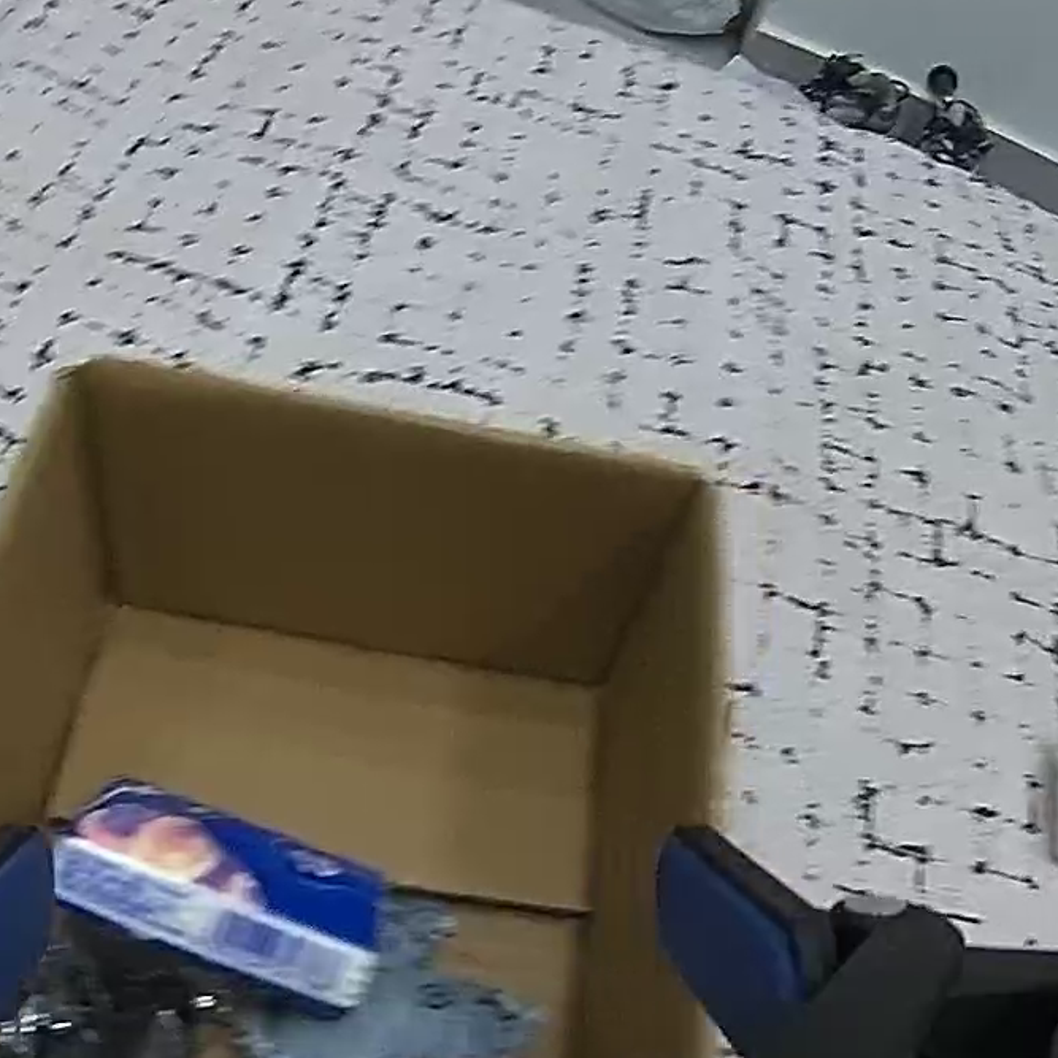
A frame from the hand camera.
If a vertical line is drawn on the image halfway between the blue doily and the blue tissue pack, is the blue tissue pack to its left or right? left
Which way should the wrist camera pan, right or left, to bring the blue tissue pack to the middle of the image? left
